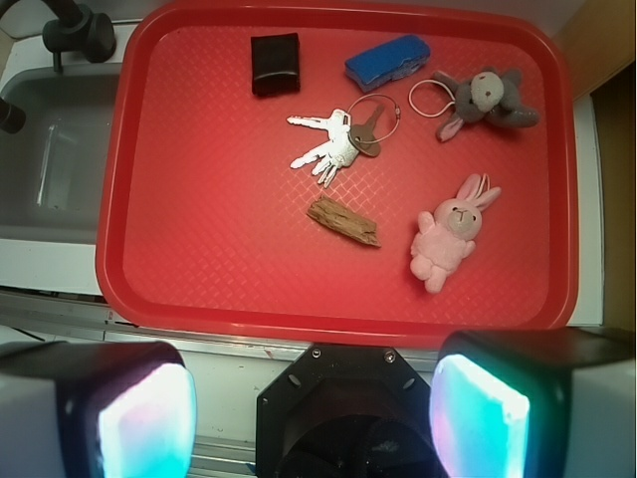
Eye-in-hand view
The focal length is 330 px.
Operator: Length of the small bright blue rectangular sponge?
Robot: Probably 7.4 cm.
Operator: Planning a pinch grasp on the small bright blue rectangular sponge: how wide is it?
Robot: Approximately 3.4 cm.
